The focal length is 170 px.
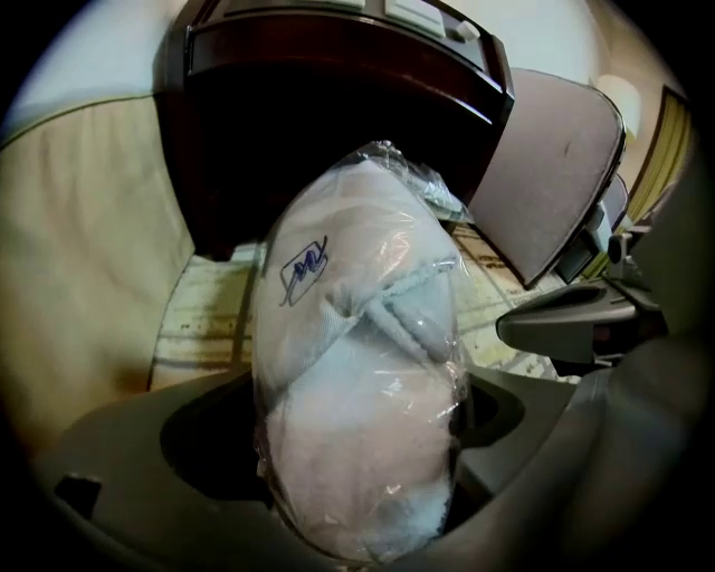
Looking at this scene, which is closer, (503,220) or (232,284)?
(232,284)

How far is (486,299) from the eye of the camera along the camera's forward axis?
1.150ft

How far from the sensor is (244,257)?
285 millimetres

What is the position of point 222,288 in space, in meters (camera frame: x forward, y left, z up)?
(0.232, 0.210, -0.012)

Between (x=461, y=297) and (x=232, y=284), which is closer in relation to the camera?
(x=232, y=284)

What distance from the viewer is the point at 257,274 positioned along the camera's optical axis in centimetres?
26.7

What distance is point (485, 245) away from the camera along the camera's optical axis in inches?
20.98

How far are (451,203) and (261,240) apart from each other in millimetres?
363

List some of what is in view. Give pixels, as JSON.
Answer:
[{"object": "slippers", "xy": [359, 379]}, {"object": "blue logo", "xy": [302, 268]}]

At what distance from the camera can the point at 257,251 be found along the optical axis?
30.0 centimetres

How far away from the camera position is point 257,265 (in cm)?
28.0

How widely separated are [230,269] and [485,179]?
2.824 feet

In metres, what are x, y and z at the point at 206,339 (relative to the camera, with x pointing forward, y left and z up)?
(0.177, 0.197, -0.077)

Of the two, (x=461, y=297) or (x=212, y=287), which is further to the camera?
(x=461, y=297)

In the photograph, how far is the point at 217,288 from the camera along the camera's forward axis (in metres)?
0.229

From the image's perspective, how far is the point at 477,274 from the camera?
41.5cm

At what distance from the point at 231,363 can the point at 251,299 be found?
9.6cm

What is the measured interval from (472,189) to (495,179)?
41.8 centimetres
